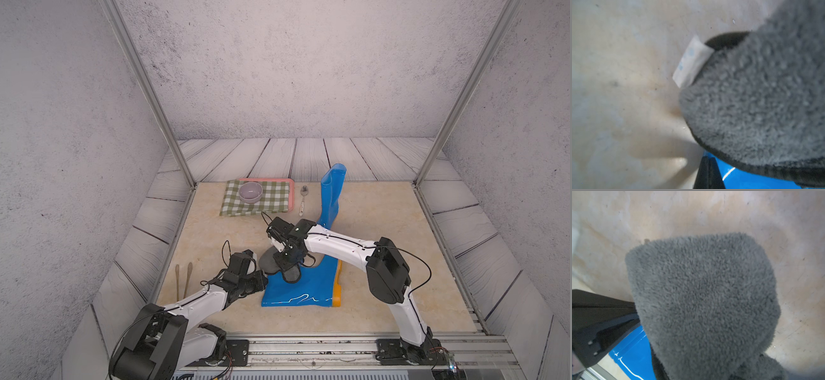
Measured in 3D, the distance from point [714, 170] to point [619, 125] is 7 centimeters.
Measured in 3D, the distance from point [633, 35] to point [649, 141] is 6 centimeters.
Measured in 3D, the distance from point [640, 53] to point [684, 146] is 7 centimeters.
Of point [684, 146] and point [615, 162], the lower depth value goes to point [615, 162].
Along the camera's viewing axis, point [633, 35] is 7 centimeters out.
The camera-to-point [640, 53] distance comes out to 7 centimeters.
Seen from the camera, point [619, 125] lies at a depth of 7 centimeters.
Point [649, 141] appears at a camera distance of 7 centimeters.
